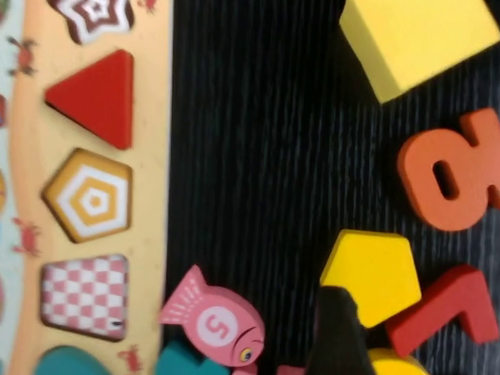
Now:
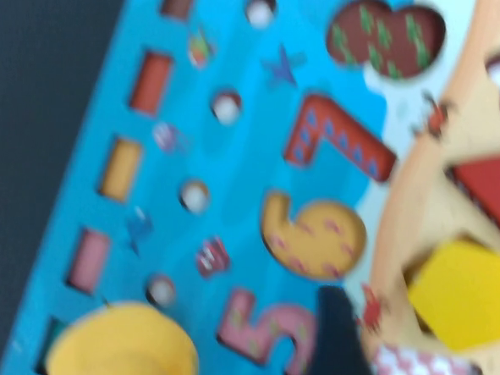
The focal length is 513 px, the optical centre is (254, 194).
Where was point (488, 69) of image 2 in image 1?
[53, 3]
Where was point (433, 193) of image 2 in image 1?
[42, 122]
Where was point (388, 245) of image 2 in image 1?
[22, 178]
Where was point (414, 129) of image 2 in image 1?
[9, 70]
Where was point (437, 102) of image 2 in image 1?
[20, 42]
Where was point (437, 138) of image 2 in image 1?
[30, 73]
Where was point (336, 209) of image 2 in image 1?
out of view
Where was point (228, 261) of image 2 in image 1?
out of view
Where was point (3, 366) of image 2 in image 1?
out of view
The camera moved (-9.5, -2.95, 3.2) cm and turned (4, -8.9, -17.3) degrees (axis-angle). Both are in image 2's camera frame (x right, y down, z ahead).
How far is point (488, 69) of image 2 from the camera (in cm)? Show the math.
Same point in image 1: (53, 3)
Lens distortion: small
With the camera's turn undone = (53, 3) rotated by (-4, 8.9, 17.3) degrees = (198, 13)
Shift in x = 198 - 488 = -290 px
Pixels from centre = 198 - 254 = -56 px
Depth = (focal length * move right - pixels from centre * move ahead) / shift = (513 * (-9.5) - (-56) * 3.2) / (-290) = (-4873.5 - (-179.2)) / (-290) = -4694.3 / (-290) = 16.2 cm
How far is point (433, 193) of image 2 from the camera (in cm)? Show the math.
Same point in image 1: (42, 122)
Lens distortion: small
With the camera's turn undone = (42, 122) rotated by (-4, 8.9, 17.3) degrees = (154, 115)
Shift in x = 154 - 433 = -279 px
Pixels from centre = 154 - 254 = -100 px
Depth = (focal length * move right - pixels from centre * move ahead) / shift = (513 * (-9.5) - (-100) * 3.2) / (-279) = (-4873.5 - (-320)) / (-279) = -4553.5 / (-279) = 16.3 cm
